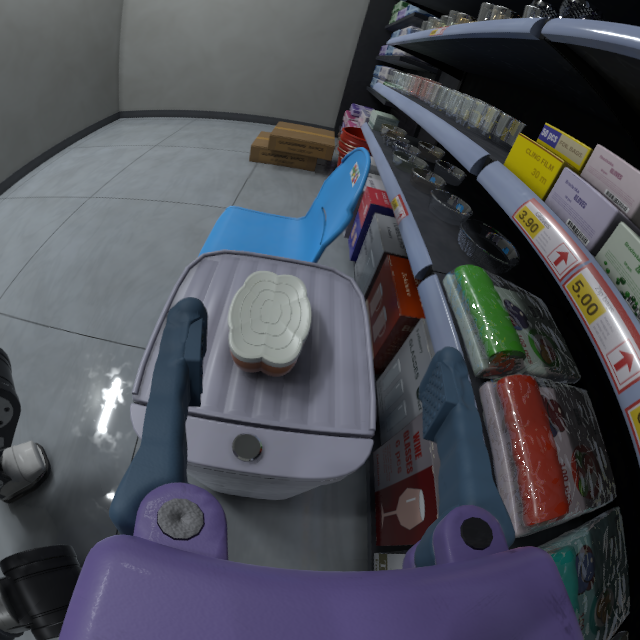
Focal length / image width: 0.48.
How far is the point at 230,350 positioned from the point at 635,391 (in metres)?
0.363

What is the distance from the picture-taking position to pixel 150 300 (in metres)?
0.876

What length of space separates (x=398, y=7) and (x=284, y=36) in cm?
97.0

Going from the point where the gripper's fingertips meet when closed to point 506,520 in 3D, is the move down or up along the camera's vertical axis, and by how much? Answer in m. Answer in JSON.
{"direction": "down", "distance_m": 0.039}

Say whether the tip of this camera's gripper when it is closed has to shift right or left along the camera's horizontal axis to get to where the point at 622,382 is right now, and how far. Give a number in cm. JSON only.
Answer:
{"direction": "right", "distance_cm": 19.9}

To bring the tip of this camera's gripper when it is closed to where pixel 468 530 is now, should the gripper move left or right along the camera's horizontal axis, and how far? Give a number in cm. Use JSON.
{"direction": "right", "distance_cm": 3.3}

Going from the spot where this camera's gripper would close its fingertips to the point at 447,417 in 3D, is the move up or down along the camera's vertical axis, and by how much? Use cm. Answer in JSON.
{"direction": "down", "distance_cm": 2.3}

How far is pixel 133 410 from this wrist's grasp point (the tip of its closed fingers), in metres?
0.252

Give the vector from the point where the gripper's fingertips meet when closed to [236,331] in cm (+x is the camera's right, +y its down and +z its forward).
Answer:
(-9.0, -0.1, 18.3)

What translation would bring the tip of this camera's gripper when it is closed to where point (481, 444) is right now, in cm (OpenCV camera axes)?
(5.2, 2.7, -5.0)

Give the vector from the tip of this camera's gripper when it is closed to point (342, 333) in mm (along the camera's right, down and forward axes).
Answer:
(29, 4, 266)

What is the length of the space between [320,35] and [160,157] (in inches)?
66.00

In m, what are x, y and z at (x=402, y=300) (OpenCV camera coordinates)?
(0.172, -0.041, 0.623)

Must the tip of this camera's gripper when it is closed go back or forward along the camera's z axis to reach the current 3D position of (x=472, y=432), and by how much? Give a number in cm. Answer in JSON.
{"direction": "back", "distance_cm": 4.5}

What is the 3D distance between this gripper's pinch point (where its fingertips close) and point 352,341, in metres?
0.266

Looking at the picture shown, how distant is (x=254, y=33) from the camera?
1.724 meters

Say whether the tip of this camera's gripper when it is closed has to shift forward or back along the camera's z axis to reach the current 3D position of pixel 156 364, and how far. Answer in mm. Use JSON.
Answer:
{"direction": "back", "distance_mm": 50}

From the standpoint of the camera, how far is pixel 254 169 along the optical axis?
1638 mm

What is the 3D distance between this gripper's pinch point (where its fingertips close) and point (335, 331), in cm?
27.0

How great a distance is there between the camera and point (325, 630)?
0.082ft
